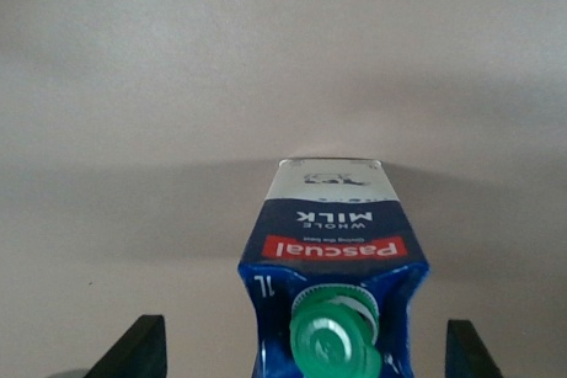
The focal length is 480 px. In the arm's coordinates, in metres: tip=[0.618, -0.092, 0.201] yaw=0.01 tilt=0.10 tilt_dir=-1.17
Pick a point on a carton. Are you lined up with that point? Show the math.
Carton: at (331, 346)
Where the gripper would land: (307, 345)
Offset right in the image ~ 0.008 m
Offset up in the image ~ 0.006 m
Image right, in the arm's axes = (cos(yaw), sin(yaw)) = (cos(0.01), sin(0.01)) = (1.000, 0.010)
Image up, in the arm's axes = (-sin(yaw), cos(yaw)) = (-0.010, 1.000)
Move = offset right * image right + offset up * image up = 0.008 * (1.000, 0.010) + 0.006 * (-0.010, 1.000) = (0.008, 0.006) m
New position = tip + move = (0.618, -0.092) + (0.008, 0.006) = (0.626, -0.086) m
Distance to move = sqrt(0.008**2 + 0.006**2) = 0.010 m
Lined up (within 0.02 m)? 0.010 < 0.02, so yes
